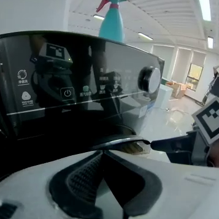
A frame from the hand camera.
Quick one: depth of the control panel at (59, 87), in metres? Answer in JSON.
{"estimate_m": 0.10}
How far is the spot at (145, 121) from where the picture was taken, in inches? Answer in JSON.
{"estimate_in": 13}
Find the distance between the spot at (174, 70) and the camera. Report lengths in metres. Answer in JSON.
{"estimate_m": 4.46}
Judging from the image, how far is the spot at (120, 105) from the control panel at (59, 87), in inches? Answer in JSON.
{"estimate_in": 5}
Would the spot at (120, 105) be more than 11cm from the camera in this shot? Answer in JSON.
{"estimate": true}
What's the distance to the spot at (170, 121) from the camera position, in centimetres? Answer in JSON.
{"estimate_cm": 207}
